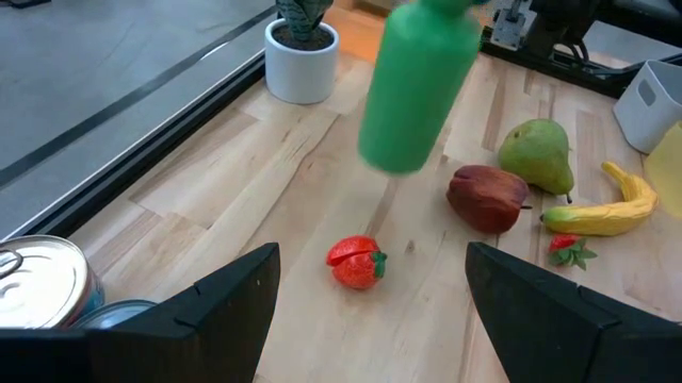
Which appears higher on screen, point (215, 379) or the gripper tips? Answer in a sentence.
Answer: In the image, the gripper tips appear higher than point (215, 379).
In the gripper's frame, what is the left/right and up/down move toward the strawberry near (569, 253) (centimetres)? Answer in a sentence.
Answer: In the gripper's own frame, pointing the fingers straight at the strawberry near (569, 253) calls for a shift of 21.1 cm to the right and 11.4 cm down.
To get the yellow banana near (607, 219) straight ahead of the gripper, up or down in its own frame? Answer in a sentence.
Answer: For pointing at the yellow banana near (607, 219), the required vertical shift in the tool frame is down.
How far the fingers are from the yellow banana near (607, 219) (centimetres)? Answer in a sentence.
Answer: The gap between the jaw tips and the yellow banana near (607, 219) is about 37.9 cm.
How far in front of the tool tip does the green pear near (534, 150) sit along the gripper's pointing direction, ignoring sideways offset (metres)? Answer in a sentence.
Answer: Moving straight along its axis, the tool tip reaches the level of the green pear near (534, 150) after 0.285 m.
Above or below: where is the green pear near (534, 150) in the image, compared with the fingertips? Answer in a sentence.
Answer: In the image, the green pear near (534, 150) is above the fingertips.
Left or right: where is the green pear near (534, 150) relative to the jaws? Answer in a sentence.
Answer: With respect to the fingers, the green pear near (534, 150) is located on the right.
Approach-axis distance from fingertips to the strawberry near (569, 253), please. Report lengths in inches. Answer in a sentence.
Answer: In the gripper's forward direction, the gap from the tips to the strawberry near (569, 253) measures 7.9 in.
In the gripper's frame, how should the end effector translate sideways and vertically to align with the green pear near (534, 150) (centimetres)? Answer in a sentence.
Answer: The sideways and vertical offset from the gripper's axis to the green pear near (534, 150) is 20.3 cm to the right and 3.0 cm down.
